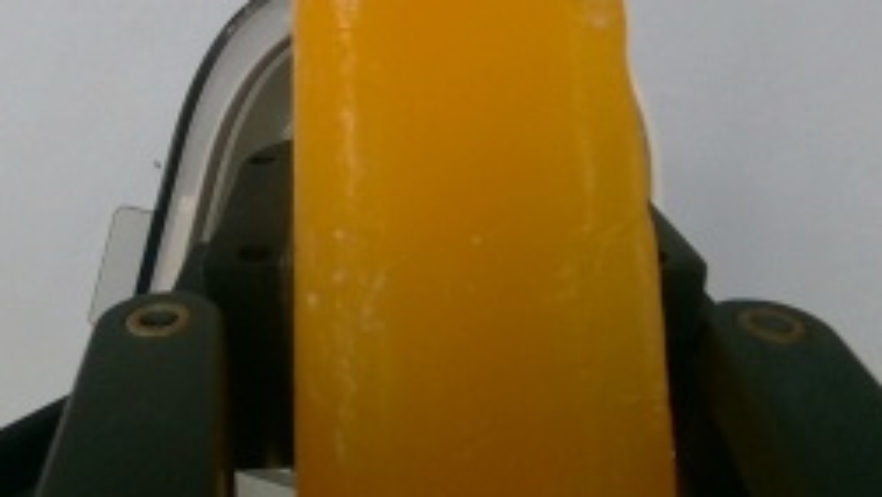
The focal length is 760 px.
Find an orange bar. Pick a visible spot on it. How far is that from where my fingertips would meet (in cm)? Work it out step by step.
Where the fingertips would meet: at (404, 191), depth ≈ 10.8 cm
Orange bar: at (488, 456), depth ≈ 6.9 cm
Ahead = object depth - fingertip depth = 6.9 - 10.8 = -3.9 cm
Right of the fingertips ≈ 0.6 cm
Down from the fingertips ≈ 2.6 cm
Total distance = sqrt(ahead^2 + right^2 + down^2) = sqrt((-3.9)^2 + 0.6^2 + 2.6^2) = 4.7 cm
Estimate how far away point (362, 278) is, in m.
0.072
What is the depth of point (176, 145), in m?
0.124
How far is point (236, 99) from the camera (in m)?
0.132
